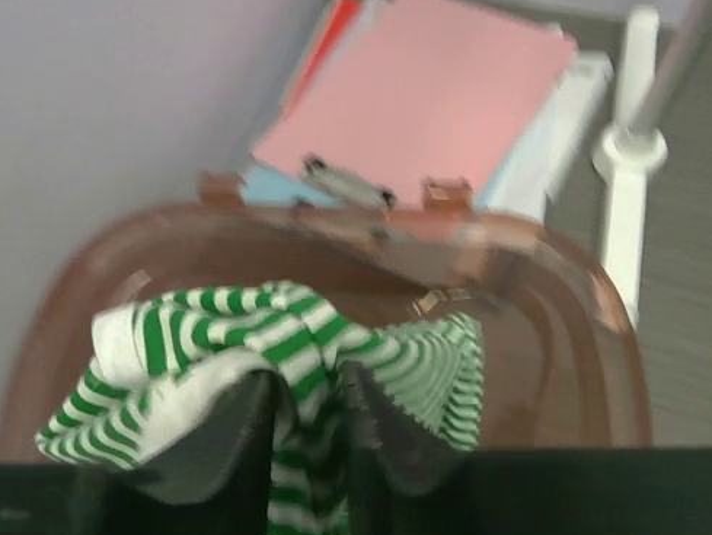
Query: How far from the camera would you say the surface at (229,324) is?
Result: 146 millimetres
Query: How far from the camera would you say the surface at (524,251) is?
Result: 422 millimetres
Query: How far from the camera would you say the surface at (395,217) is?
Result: 444 millimetres
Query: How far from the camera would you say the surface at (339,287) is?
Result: 514 millimetres
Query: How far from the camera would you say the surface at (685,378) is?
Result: 465 millimetres
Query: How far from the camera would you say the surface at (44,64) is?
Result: 373 millimetres
